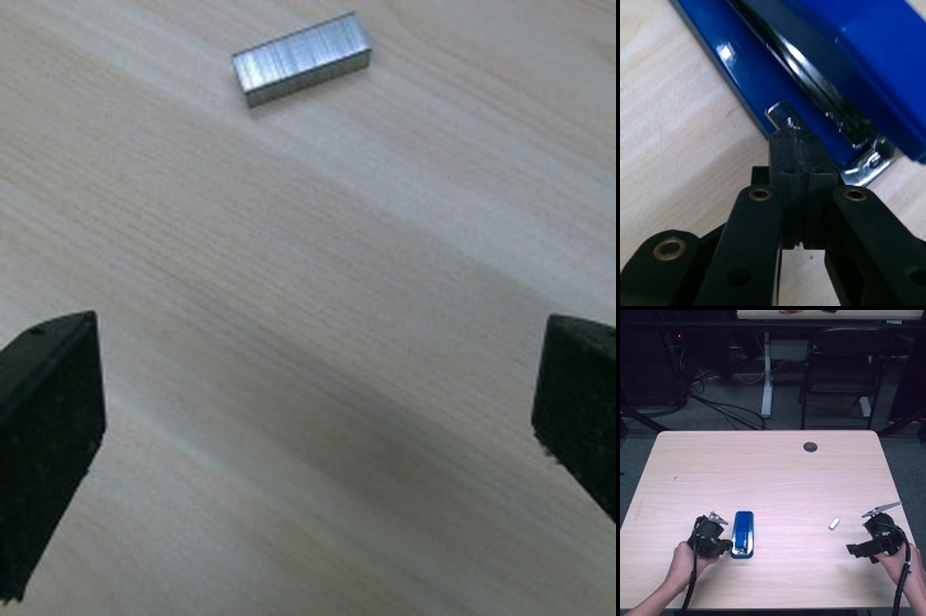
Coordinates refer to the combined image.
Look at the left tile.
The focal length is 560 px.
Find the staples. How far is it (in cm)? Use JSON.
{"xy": [301, 60], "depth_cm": 14.7}
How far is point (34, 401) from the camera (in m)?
0.07
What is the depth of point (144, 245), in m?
0.15
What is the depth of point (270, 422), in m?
0.14
